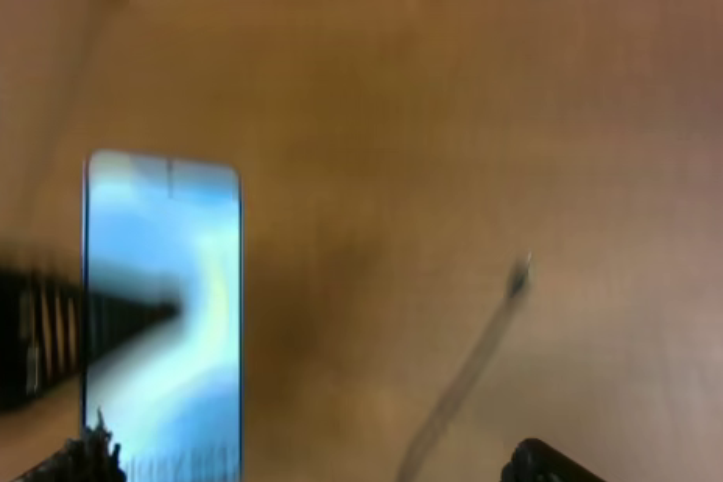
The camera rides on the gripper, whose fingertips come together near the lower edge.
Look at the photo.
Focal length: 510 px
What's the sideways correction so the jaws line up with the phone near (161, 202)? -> left by 75 mm
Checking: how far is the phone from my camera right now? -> 230 mm
